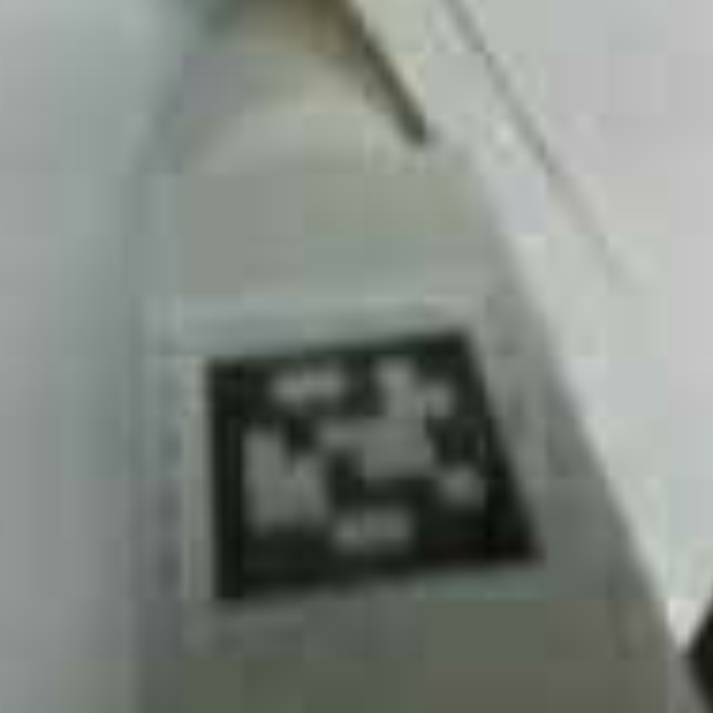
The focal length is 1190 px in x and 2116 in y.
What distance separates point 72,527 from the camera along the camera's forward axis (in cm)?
15.0

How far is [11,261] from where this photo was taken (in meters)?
0.142

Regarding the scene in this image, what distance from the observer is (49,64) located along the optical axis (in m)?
0.137

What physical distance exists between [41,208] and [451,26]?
0.053 m

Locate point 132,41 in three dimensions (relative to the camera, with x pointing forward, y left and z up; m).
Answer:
(0.139, 0.026, 0.021)

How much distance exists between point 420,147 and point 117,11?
40mm

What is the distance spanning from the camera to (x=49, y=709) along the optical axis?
0.155m

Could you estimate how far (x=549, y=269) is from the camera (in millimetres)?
124

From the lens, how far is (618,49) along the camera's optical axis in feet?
0.396

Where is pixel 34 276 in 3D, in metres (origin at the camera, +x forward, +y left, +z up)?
(0.143, 0.039, 0.005)

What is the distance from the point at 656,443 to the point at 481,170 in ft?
0.088

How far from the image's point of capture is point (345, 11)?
0.132 m

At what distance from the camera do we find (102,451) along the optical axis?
14.9cm

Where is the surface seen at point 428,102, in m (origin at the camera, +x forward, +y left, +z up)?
(0.119, -0.007, 0.014)

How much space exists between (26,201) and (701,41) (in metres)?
0.077

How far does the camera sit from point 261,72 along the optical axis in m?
0.126
